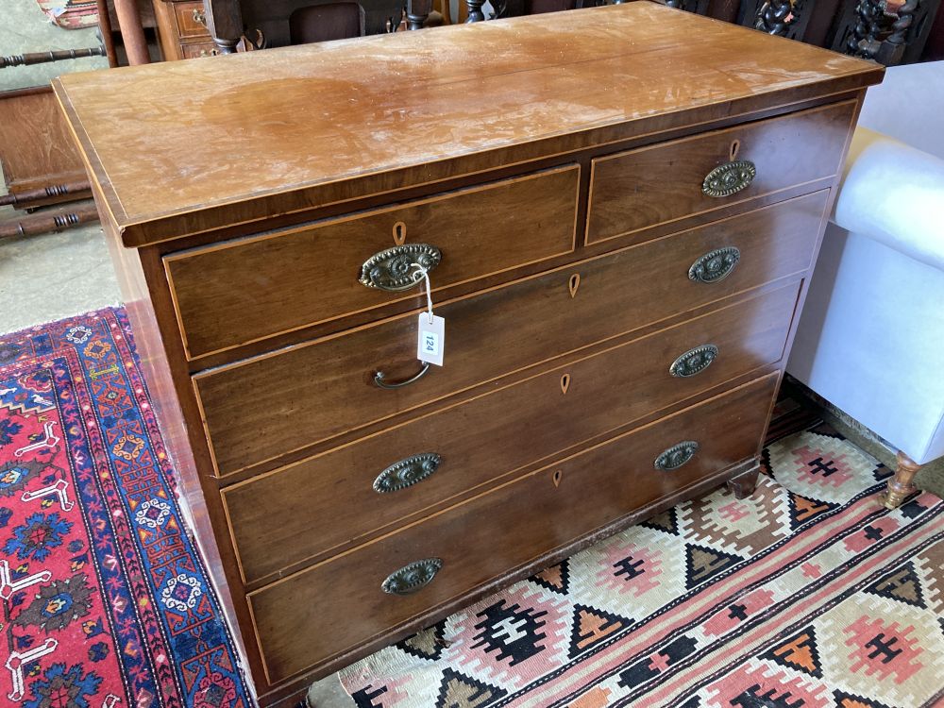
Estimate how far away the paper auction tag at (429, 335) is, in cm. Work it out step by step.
Edges: (431, 312), (430, 364)
True span ≈ 6.8 cm
Span in the image = √((431 - 430)² + (364 - 312)²) = 52 px
Focal length ≈ 760 px
Distance = focal length × true span / span in the image = 760 × 6.8 / 52 = 99.4 cm
